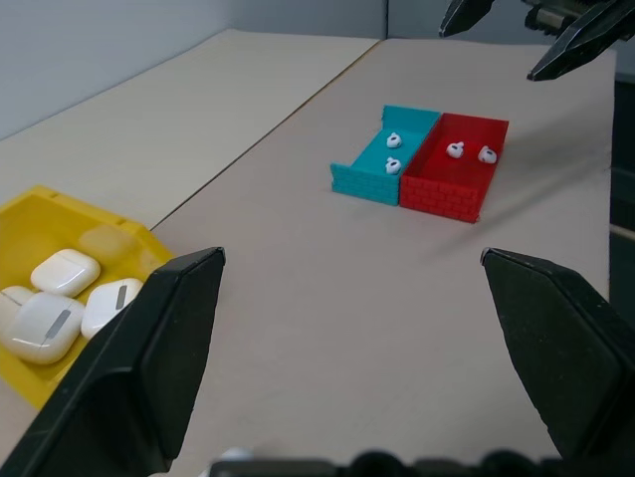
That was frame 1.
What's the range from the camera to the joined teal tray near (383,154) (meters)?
0.421
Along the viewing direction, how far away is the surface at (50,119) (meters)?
0.602
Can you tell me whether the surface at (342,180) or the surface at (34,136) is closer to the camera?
surface at (342,180)
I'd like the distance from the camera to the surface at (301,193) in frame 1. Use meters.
0.390
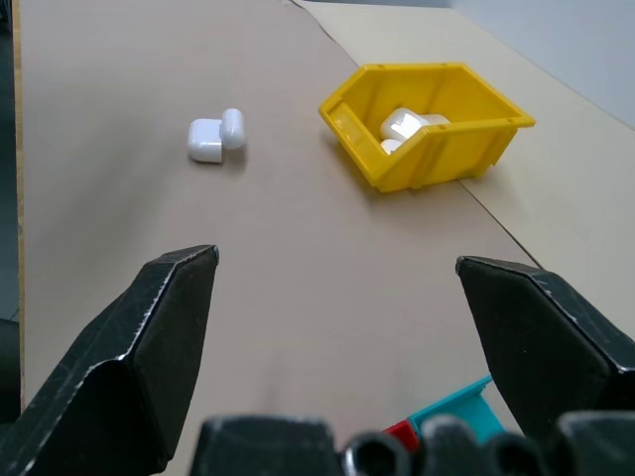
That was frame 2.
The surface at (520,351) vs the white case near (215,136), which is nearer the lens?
surface at (520,351)
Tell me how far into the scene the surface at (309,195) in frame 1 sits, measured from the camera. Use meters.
0.387
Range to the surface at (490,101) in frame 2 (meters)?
0.381
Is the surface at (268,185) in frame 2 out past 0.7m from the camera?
no
